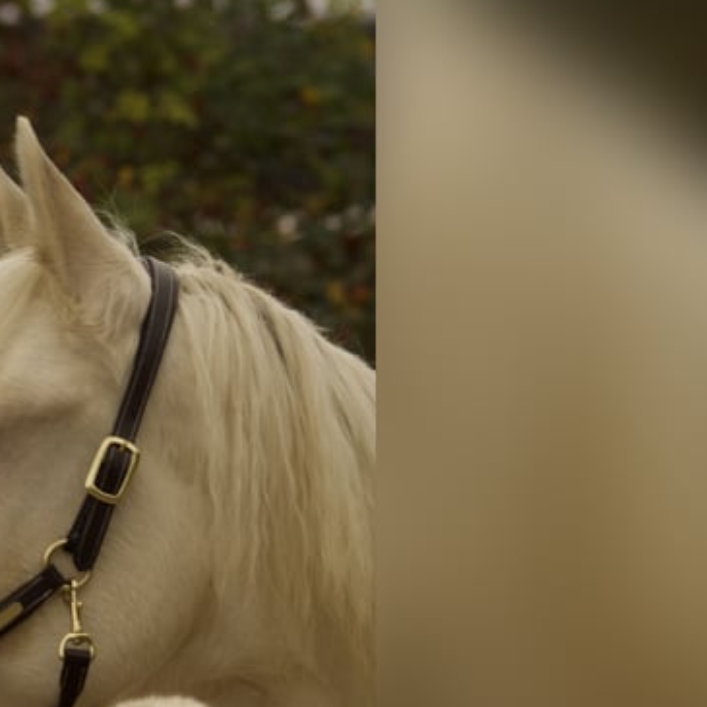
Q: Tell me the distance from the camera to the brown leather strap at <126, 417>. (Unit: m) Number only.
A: 1.86
